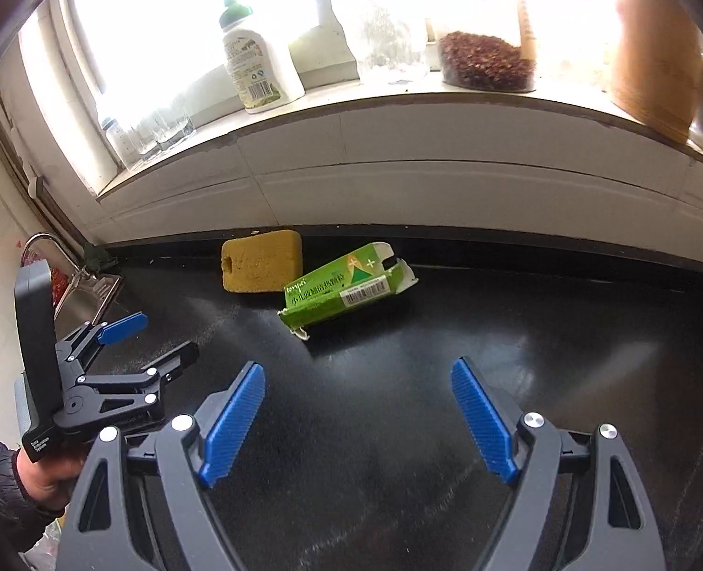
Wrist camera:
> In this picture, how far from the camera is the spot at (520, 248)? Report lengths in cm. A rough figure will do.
Approximately 23 cm.
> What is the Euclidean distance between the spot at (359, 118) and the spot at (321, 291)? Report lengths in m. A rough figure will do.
My estimate is 0.15 m.
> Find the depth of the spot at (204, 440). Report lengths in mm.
69 mm from the camera.
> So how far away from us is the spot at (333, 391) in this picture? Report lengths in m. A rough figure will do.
It's about 0.23 m away.
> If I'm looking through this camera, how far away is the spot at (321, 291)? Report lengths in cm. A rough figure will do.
Approximately 26 cm.
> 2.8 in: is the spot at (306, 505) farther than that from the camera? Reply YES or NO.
YES
